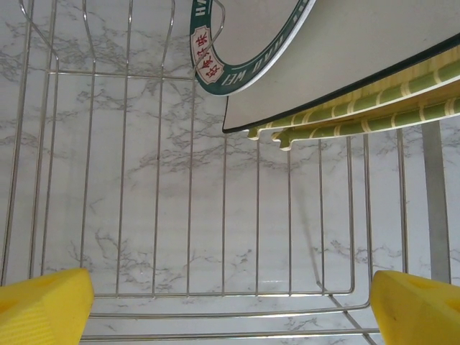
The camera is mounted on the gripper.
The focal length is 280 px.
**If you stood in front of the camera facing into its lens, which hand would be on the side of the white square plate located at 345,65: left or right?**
left

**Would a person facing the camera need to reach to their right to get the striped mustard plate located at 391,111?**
no

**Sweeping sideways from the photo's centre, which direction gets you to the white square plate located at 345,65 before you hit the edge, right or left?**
right

